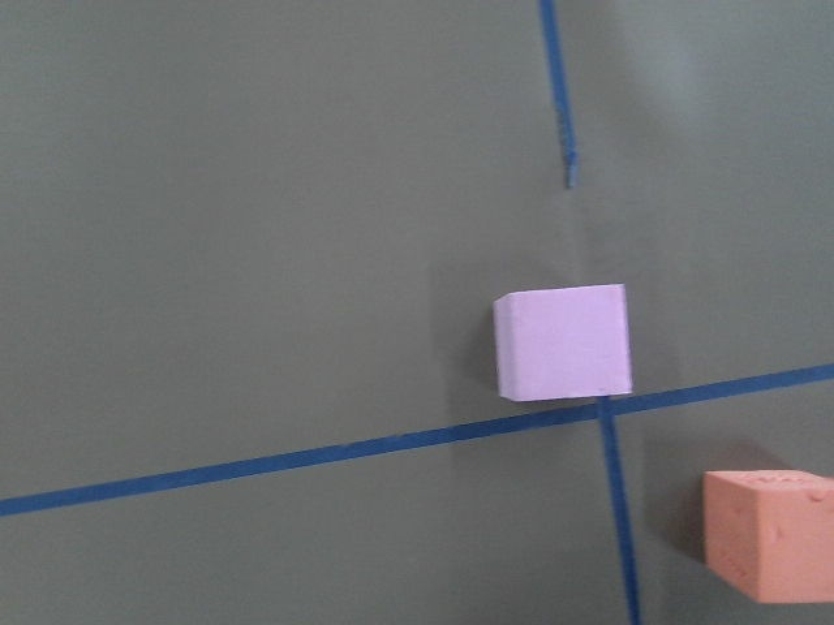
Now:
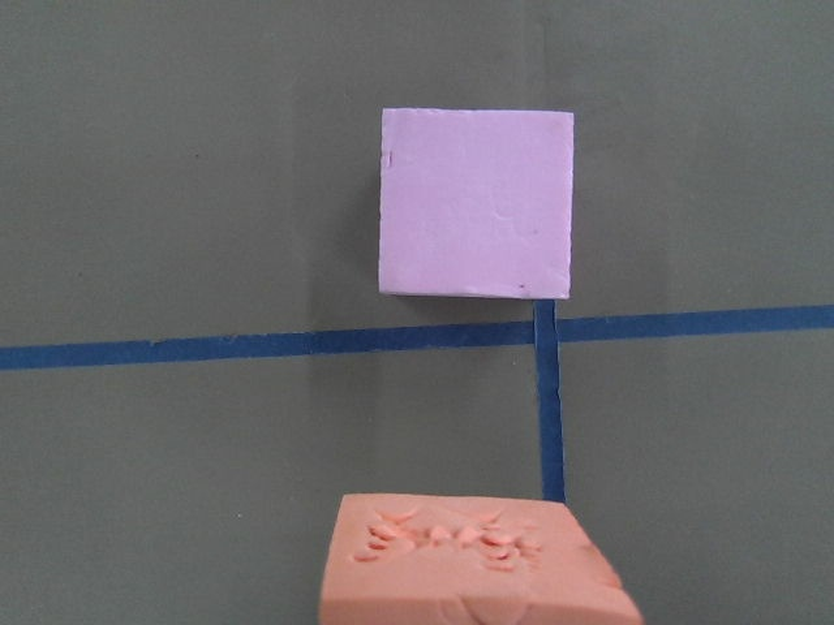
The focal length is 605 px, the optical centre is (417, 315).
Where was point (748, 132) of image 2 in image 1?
[716, 267]
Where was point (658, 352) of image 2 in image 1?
[680, 415]
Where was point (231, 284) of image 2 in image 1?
[395, 400]
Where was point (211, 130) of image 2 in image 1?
[372, 299]
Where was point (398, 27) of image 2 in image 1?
[487, 223]
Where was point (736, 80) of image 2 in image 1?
[704, 235]
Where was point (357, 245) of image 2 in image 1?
[476, 365]
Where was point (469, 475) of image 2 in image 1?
[567, 512]
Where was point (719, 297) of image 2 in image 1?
[713, 375]
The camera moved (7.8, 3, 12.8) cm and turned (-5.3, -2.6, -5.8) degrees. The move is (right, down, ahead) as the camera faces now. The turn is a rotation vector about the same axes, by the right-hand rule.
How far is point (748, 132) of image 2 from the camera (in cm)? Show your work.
In image 1: (716, 267)
Lens distortion: small
With the camera's turn undone = (716, 267) rotated by (5.3, 2.6, 5.8) degrees = (760, 241)
Disparity in y = 241 - 132 = 109 px
Pixels from centre = 241 - 315 = -74 px
Depth = (focal length * move down - pixels from centre * move ahead) / disparity = (605 * 3 - (-74) * 12.8) / 109 = (1815 - (-947.2)) / 109 = 2762.2 / 109 = 25.3 cm
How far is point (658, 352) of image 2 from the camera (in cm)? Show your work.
In image 1: (680, 415)
Lens distortion: small
With the camera's turn undone = (680, 415) rotated by (5.3, 2.6, 5.8) degrees = (701, 387)
Disparity in x = 701 - 658 = 43 px
Pixels from centre = 701 - 417 = 284 px
Depth = (focal length * move right - pixels from centre * move ahead) / disparity = (605 * 7.8 - 284 * 12.8) / 43 = (4719 - 3635.2) / 43 = 1083.8 / 43 = 25.2 cm
